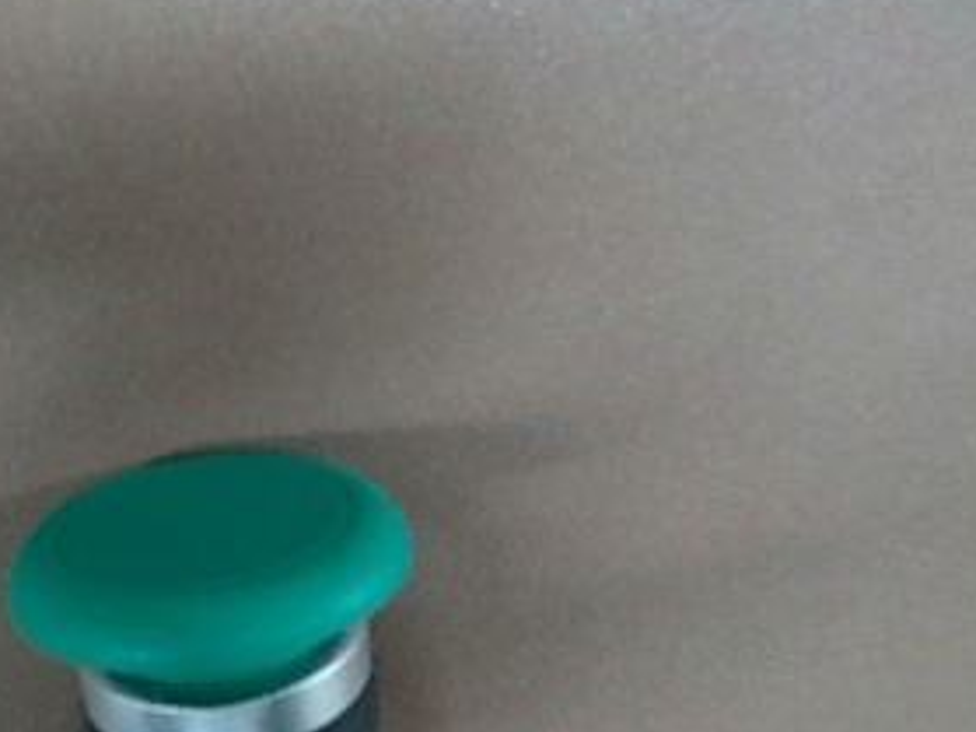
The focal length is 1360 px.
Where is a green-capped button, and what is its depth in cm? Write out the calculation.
Position in the image: (194, 576)
Edge pixels: (12, 577), (407, 577)
Span in pixels = 407 - 12 = 395 px
Actual span ≈ 3.7 cm
Distance from the camera = focal length × actual span / span in pixels = 1360 × 3.7 / 395 = 12.7 cm
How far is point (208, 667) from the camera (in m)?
0.12
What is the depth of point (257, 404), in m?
0.14
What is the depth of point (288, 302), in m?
0.14
